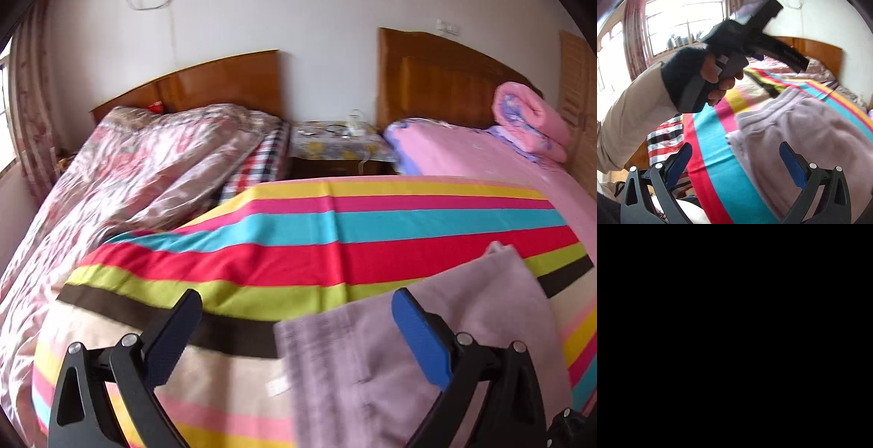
Ranking the spot at pixel <685, 41> and the pants located at <813, 131> by depth, the farther comes out as the spot at pixel <685, 41>.
The distance of the pants located at <813, 131> from the spot at pixel <719, 81> is about 16.4 cm.
The vector from the spot at pixel <740, 104> to the spot at pixel <770, 55> has a length of 20.4 cm.
The z-distance from the camera to the spot at pixel <812, 46> is 99.5 cm.
The range from the camera to the spot at pixel <787, 90> is 24.8 cm.
Depth-wise, of the spot at pixel <719, 81> and the spot at pixel <712, 150>, the nearer is the spot at pixel <719, 81>.
Comparing how far the spot at pixel <770, 55> and the spot at pixel <740, 104> are from the camera, the nearer is the spot at pixel <770, 55>.
